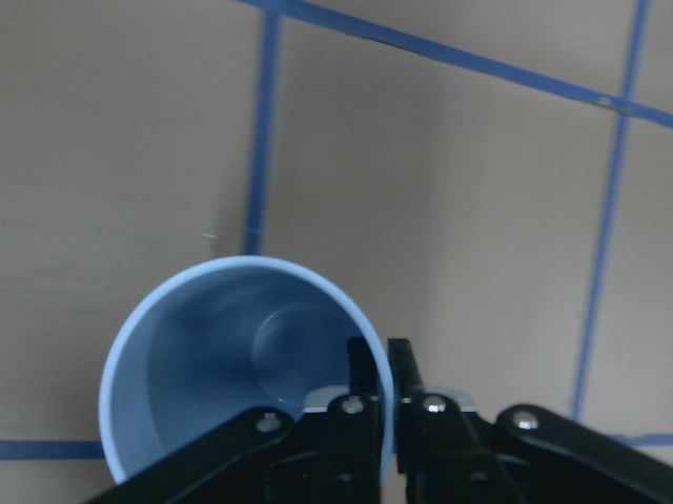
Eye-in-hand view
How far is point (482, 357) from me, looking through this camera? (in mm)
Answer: 301
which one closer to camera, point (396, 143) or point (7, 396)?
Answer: point (7, 396)
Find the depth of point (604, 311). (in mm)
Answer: 334
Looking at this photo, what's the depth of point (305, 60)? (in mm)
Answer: 255
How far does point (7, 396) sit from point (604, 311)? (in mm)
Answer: 353
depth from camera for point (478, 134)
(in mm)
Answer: 291
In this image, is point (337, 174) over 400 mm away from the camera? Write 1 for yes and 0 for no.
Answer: 0
